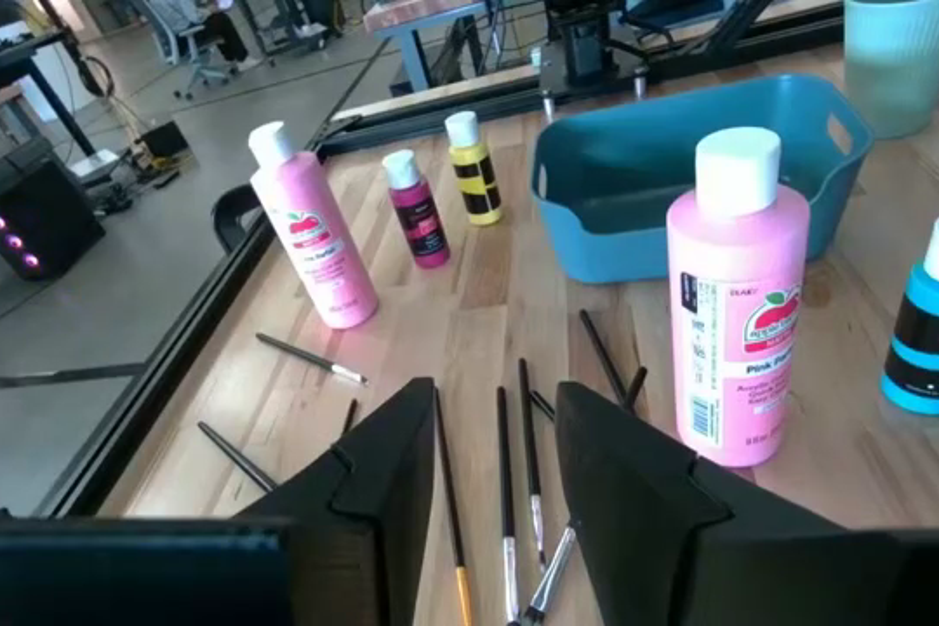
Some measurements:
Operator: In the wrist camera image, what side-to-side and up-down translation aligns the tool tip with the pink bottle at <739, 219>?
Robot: Slide 9.7 cm to the right and 1.9 cm up.
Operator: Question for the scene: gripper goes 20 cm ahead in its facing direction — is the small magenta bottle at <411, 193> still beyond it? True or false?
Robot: True.
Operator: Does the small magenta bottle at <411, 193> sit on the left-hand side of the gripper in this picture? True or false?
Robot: True.
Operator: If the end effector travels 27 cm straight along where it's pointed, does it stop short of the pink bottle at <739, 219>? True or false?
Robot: False.
